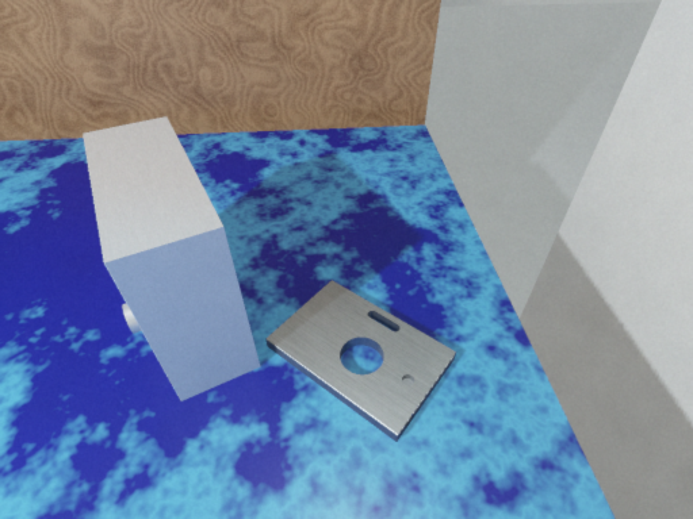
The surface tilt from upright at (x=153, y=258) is 0°.
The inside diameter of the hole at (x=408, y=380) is 11 mm.
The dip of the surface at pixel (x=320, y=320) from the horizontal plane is 0°.
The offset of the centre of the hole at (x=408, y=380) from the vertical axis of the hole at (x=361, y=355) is 46 mm.
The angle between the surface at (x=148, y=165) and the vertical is 90°.
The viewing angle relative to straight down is 47°.
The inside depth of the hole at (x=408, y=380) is 6 mm.
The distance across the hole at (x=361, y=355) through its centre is 40 mm.
